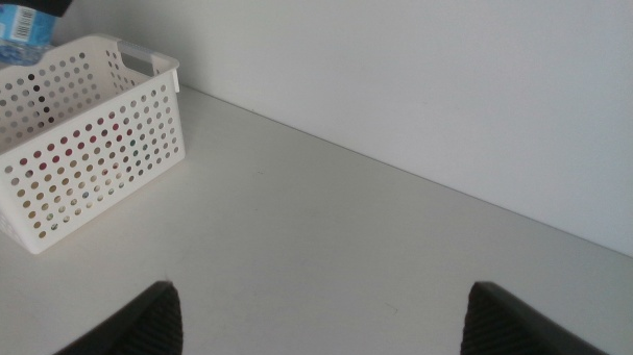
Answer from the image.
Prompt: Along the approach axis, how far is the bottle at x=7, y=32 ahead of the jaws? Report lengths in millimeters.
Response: 314 mm more.

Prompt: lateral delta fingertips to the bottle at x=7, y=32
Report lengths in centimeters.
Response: It's 25.1 cm to the left.

